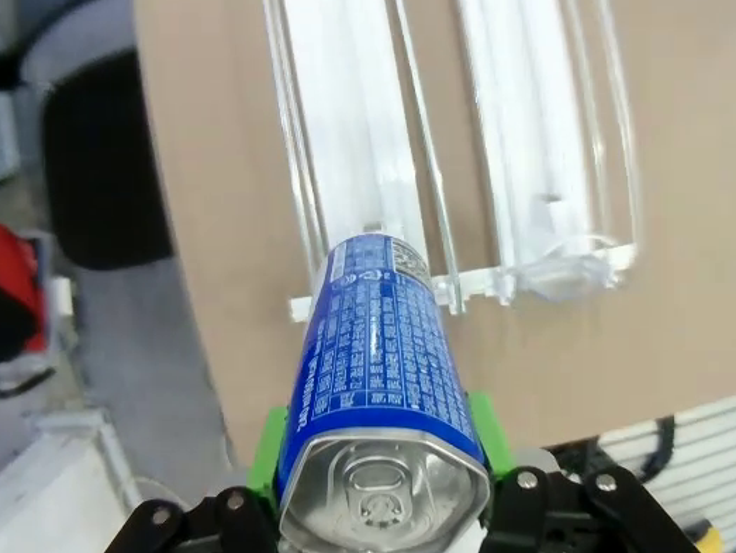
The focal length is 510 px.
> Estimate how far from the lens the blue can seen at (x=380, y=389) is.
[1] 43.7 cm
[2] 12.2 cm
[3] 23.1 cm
2
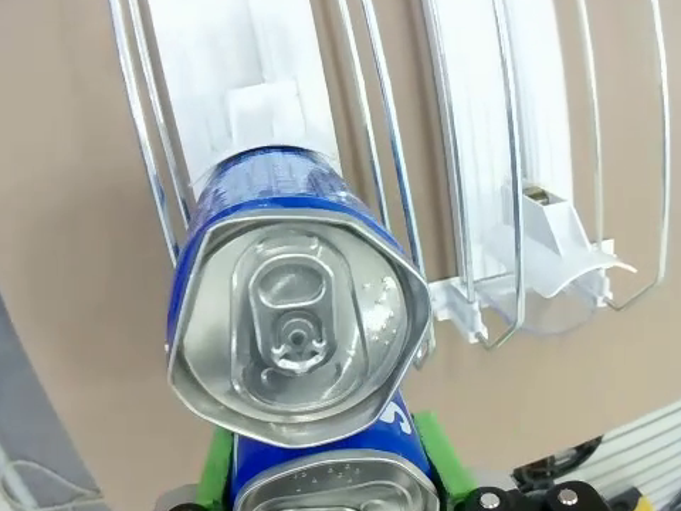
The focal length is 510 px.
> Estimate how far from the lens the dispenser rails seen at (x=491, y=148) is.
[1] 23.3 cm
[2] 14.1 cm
1
